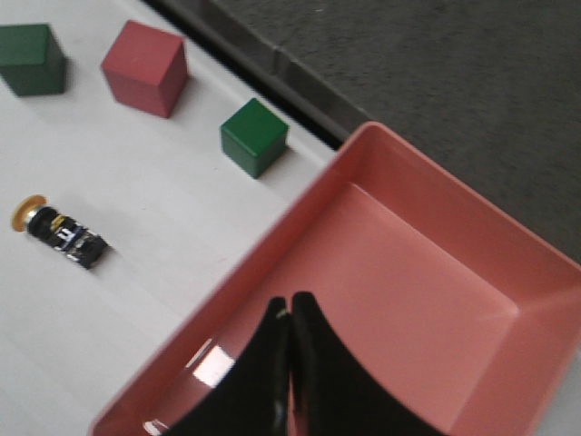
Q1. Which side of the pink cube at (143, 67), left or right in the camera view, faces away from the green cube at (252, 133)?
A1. Left.

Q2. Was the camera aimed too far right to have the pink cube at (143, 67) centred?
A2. Yes.

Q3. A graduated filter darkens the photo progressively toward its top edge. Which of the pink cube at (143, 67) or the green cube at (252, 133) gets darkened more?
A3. The pink cube.

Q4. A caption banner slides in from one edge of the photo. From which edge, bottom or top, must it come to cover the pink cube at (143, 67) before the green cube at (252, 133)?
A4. Top.

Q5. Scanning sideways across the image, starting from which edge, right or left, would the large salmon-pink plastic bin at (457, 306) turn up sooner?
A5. Right.

